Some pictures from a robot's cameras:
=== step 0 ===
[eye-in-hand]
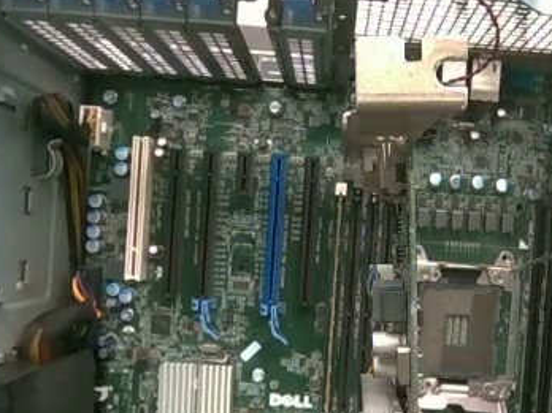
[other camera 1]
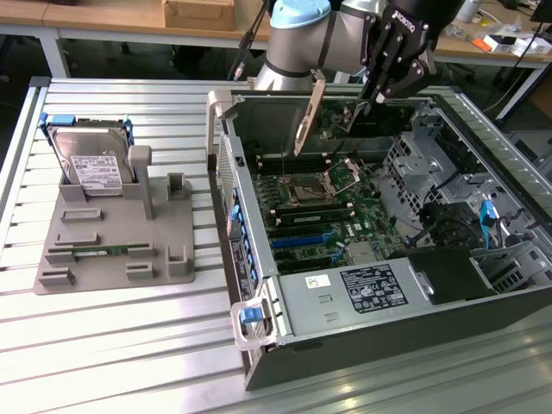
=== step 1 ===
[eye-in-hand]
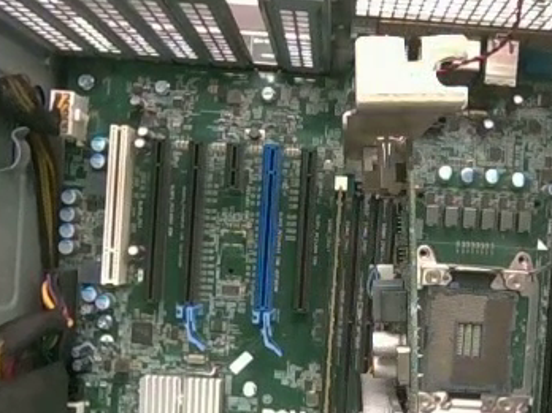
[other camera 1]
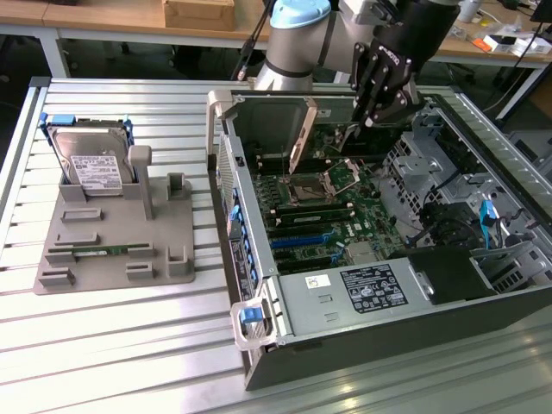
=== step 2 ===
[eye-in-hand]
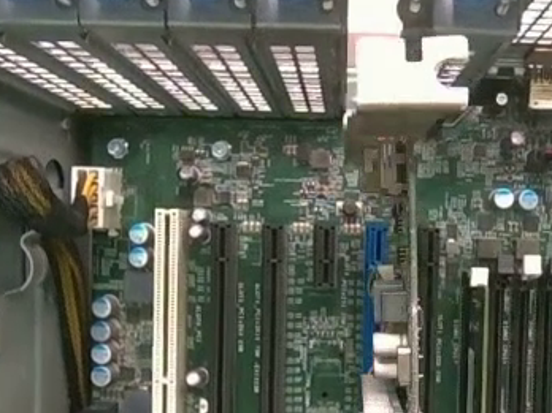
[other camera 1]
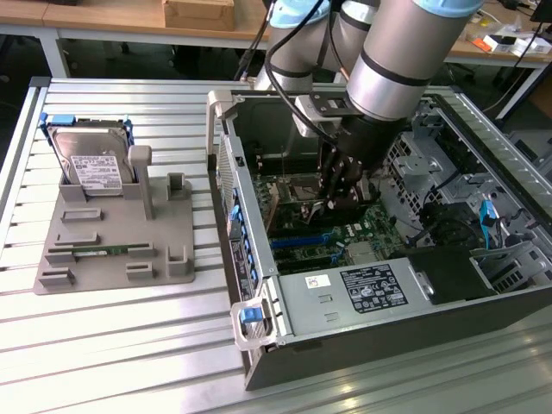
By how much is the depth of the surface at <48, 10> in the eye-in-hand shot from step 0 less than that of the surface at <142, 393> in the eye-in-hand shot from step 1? 5.4 centimeters.
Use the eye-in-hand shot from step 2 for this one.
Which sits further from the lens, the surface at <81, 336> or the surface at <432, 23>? The surface at <81, 336>.
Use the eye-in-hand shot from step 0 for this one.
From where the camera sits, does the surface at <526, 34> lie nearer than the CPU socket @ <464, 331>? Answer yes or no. Yes.
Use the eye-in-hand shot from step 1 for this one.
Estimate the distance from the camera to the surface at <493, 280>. 33.6 centimeters.
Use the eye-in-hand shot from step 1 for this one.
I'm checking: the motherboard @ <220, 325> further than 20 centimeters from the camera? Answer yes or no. Yes.
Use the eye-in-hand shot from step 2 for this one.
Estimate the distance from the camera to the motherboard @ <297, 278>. 25.4 centimeters.
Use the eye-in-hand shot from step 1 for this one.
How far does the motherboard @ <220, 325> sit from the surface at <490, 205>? 16.6 centimeters.
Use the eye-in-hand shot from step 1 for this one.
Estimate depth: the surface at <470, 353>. 33.5 centimeters.
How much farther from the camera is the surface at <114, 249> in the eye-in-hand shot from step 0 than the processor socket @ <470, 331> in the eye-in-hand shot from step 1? 6.0 centimeters.
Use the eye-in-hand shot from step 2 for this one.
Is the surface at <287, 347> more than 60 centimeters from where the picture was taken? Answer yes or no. No.
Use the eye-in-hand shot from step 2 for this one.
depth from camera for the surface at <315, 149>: 25.7 centimeters.
